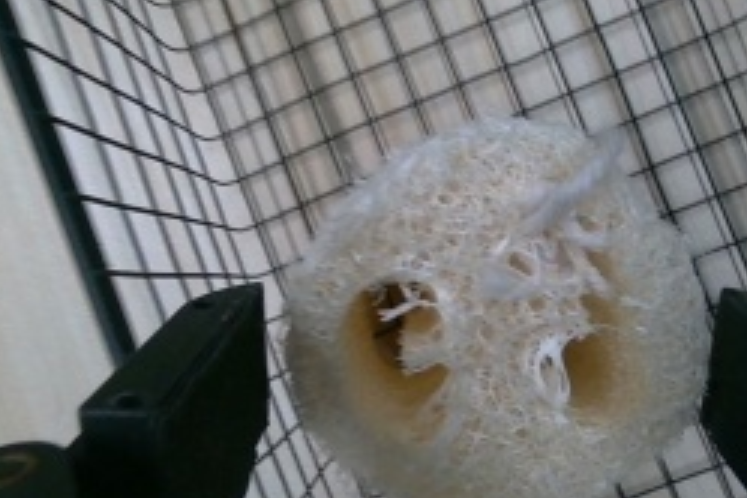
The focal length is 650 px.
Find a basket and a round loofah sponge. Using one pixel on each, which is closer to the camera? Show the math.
Basket: pixel (340, 22), depth ~ 17.6 cm
Round loofah sponge: pixel (499, 340), depth ~ 9.5 cm
Depths: 9.5 < 17.6
Answer: round loofah sponge
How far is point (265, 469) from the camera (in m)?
0.178
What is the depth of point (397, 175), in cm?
9.2
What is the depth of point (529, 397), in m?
0.096
